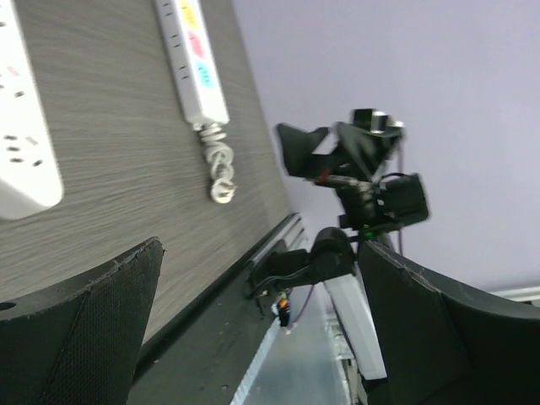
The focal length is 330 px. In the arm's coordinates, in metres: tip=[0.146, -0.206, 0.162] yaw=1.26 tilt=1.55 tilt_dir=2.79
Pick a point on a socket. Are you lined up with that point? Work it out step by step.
Socket: pixel (30, 180)
Going straight down, the gripper lands at: (28, 298)
Error right in the image ~ -0.044 m
Error up in the image ~ 0.047 m
Image right, in the arm's axes = (cos(yaw), sin(yaw)) = (cos(1.26), sin(1.26)) = (0.306, 0.952)
Image up, in the arm's axes = (-sin(yaw), cos(yaw)) = (-0.952, 0.306)
Move = error right * image right + error up * image up = -0.044 * (0.306, 0.952) + 0.047 * (-0.952, 0.306) = (-0.058, -0.028) m
Goal = tip + move = (0.146, -0.206) + (-0.058, -0.028) = (0.088, -0.234) m
Length of the move = sqrt((-0.058)**2 + (-0.028)**2) = 0.064 m
Lined up (within 0.02 m)? 0.064 >= 0.02, so no
